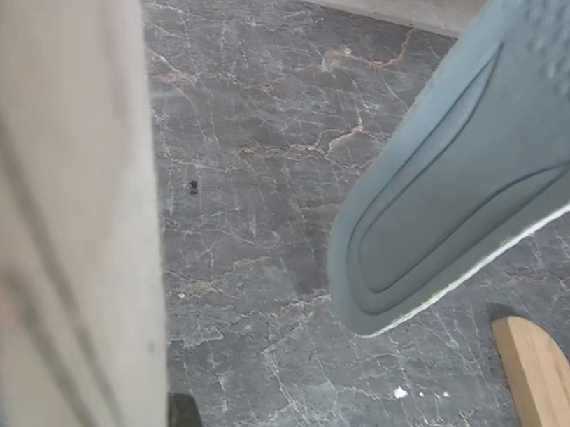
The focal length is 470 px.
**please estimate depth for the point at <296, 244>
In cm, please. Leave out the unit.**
27.2

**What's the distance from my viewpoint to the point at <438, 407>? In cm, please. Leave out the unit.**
26.7

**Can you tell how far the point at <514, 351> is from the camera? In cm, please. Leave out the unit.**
28.8

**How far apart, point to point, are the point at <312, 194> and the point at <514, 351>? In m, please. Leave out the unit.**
0.125

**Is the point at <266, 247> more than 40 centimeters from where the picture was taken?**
no

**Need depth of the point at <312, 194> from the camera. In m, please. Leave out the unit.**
0.292

